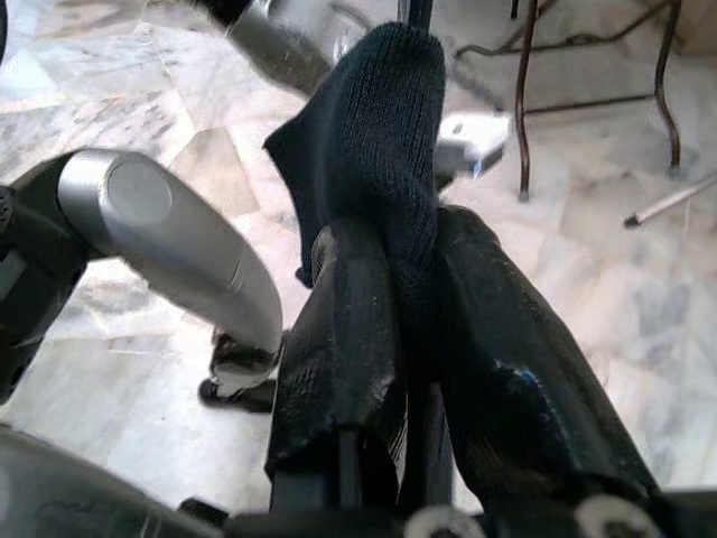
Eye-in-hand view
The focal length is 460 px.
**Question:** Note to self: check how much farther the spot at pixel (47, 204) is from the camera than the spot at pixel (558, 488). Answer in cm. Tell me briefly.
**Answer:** It's 24.3 centimeters deeper.

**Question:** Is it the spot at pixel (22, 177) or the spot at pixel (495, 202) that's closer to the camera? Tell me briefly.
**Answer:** It looks like the spot at pixel (22, 177) is nearer.

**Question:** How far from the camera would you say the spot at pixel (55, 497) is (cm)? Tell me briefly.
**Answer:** Maybe 26.7 centimeters.

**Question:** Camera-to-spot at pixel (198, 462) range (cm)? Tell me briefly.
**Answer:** Close to 80.3 centimeters.

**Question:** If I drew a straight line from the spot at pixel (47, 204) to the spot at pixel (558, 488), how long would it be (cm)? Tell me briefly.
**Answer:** Approximately 35.1 centimeters.

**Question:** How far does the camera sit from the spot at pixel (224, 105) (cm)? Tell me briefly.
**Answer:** Somewhere near 125.3 centimeters.

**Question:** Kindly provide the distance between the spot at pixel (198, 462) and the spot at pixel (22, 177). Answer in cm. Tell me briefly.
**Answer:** Estimated: 64.1 centimeters.

